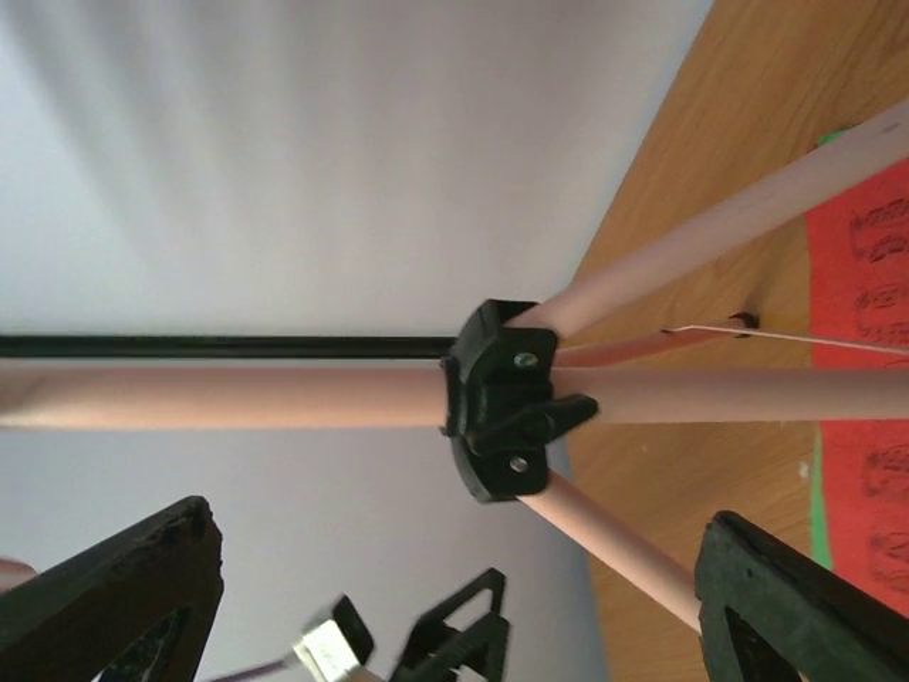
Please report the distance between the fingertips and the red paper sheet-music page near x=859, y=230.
approx. 349 mm
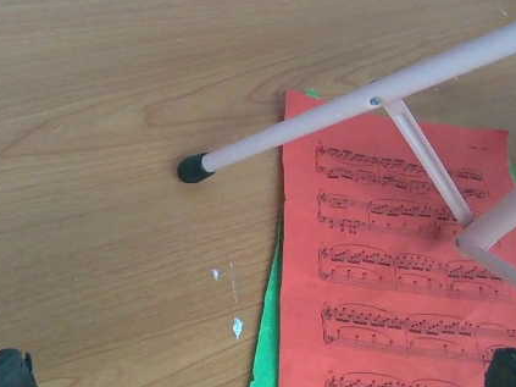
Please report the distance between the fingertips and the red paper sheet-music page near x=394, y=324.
approx. 255 mm
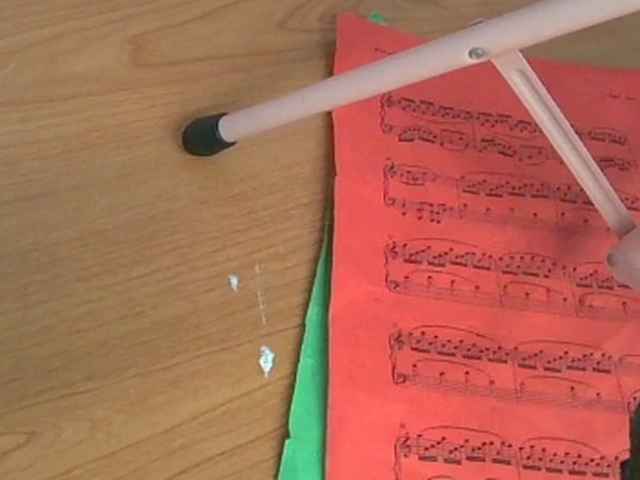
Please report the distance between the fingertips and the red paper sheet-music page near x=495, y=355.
approx. 261 mm
